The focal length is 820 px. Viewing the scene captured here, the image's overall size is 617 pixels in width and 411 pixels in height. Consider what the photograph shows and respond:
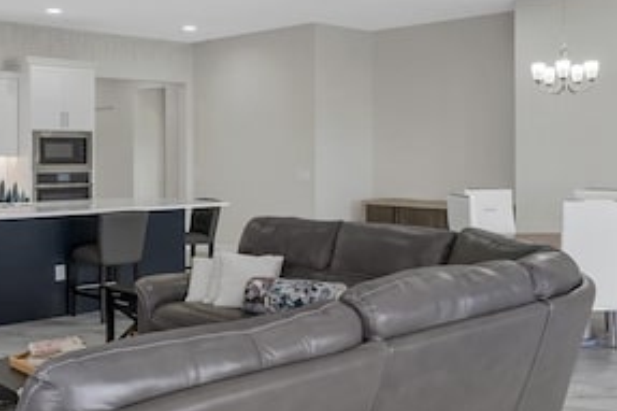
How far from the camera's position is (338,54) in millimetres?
9382

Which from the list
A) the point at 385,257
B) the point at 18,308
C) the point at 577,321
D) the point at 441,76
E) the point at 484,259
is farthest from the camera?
the point at 441,76

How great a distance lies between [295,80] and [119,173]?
3835 millimetres

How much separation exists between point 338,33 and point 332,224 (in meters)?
4.86

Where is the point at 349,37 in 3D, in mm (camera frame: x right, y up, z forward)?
(477, 1963, 9517)

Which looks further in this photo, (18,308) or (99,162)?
(99,162)

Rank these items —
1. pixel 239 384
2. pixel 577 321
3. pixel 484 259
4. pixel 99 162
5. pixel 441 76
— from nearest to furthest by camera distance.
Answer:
1. pixel 239 384
2. pixel 577 321
3. pixel 484 259
4. pixel 441 76
5. pixel 99 162

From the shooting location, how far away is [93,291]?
21.9 feet

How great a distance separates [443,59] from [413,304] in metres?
7.17

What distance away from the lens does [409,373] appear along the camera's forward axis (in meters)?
2.11

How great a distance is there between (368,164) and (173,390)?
323 inches

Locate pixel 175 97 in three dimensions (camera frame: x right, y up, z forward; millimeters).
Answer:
(-1762, 1428, 10827)

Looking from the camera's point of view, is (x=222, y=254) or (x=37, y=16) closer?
(x=222, y=254)

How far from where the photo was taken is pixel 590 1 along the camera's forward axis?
7.04 meters

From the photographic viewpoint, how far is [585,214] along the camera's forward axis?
4998 mm

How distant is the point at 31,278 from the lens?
649 cm

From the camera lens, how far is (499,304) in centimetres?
241

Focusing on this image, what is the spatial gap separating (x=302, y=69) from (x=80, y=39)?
265 cm

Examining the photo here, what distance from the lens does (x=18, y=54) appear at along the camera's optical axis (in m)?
9.04

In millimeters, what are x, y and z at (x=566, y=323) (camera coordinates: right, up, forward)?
(818, -372, 2639)

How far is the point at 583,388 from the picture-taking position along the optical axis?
456 centimetres

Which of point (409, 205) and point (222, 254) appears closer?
point (222, 254)

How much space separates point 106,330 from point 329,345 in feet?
14.4
